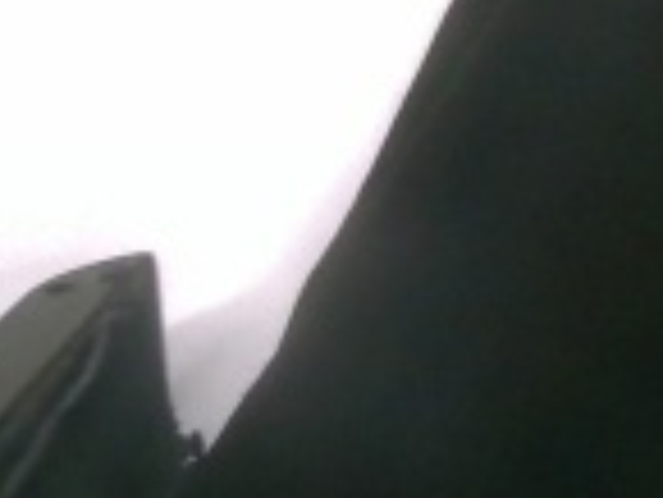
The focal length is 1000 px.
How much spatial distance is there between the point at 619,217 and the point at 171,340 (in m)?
0.049

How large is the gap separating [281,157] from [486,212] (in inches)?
1.25

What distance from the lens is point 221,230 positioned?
11.5 cm

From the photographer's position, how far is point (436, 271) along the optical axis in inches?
3.65

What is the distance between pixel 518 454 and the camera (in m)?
0.086

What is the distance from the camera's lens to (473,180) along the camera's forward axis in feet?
0.316

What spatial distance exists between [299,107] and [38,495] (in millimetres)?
65

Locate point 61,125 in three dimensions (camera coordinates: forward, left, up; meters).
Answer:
(0.121, 0.031, 0.015)

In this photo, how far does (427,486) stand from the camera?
8.4 centimetres

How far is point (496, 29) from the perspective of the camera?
0.337ft

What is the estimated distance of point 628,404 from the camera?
0.288 ft

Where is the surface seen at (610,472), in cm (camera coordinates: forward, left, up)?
(8.5, -2.5, -2.0)

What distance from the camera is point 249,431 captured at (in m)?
0.086

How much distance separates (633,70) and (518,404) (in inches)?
1.50

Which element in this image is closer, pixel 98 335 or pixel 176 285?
pixel 98 335

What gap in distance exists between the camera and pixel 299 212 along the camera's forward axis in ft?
0.378

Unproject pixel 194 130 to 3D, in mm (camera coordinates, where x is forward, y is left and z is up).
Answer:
(120, 16, 14)

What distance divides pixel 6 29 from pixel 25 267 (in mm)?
32

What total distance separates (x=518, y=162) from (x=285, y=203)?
0.030 metres

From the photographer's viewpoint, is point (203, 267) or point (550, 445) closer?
point (550, 445)

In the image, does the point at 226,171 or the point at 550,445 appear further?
the point at 226,171
